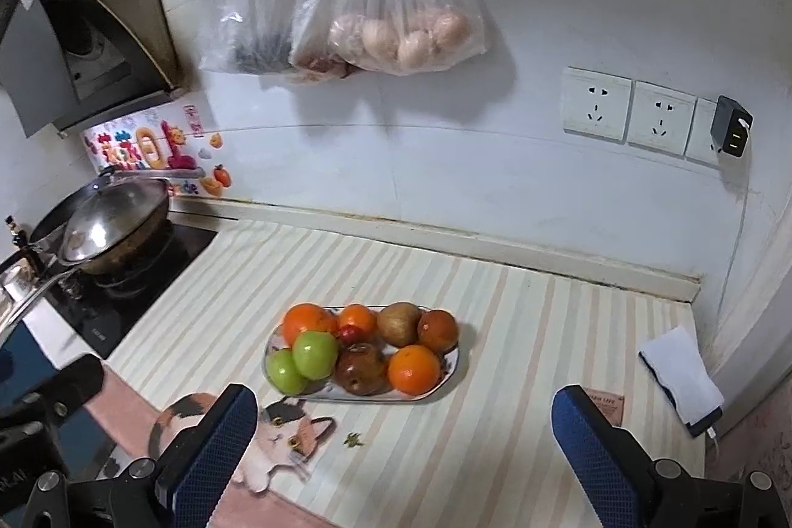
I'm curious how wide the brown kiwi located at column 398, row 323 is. around 5.5 cm
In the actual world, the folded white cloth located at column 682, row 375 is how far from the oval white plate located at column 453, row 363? around 33.4 cm
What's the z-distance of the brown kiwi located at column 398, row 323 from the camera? around 49.3 cm
